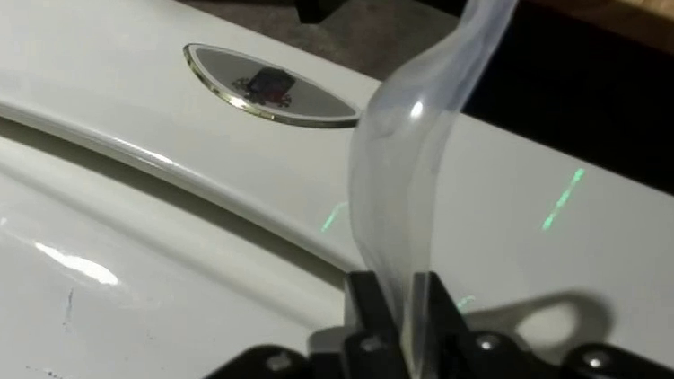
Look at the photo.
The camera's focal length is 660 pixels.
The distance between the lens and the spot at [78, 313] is 22.5 cm.
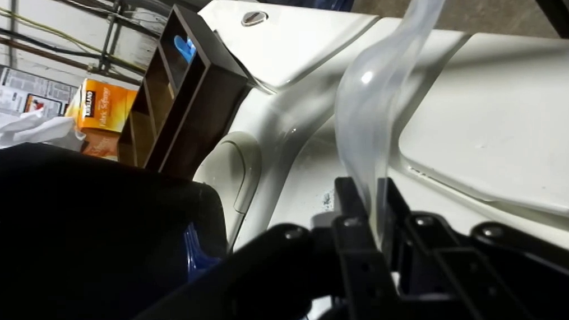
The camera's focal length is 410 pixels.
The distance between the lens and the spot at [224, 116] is 52.4 cm.
